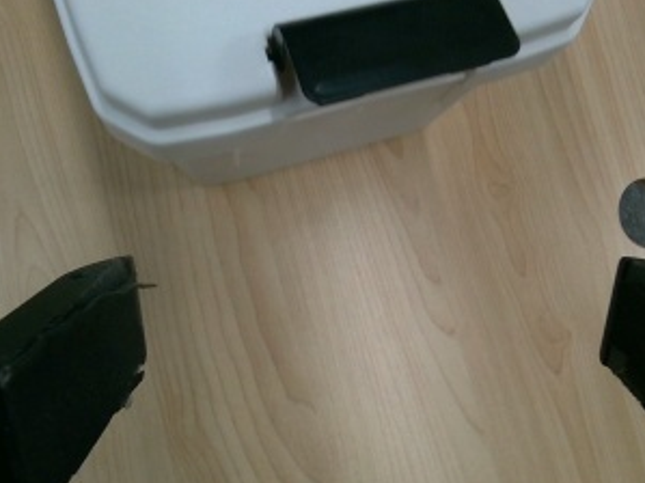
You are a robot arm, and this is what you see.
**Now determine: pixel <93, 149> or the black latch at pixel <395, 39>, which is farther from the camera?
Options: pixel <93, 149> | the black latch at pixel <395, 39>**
pixel <93, 149>

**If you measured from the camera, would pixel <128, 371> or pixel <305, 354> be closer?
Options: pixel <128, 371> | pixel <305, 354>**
pixel <128, 371>

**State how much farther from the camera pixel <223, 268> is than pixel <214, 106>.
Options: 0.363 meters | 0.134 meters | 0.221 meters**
0.134 meters

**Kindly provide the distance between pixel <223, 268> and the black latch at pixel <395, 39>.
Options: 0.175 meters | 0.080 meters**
0.175 meters

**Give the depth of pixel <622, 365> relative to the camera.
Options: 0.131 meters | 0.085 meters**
0.085 meters

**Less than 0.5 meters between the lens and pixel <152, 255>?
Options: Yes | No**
Yes

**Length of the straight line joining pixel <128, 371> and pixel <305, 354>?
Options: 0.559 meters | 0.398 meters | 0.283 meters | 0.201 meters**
0.201 meters

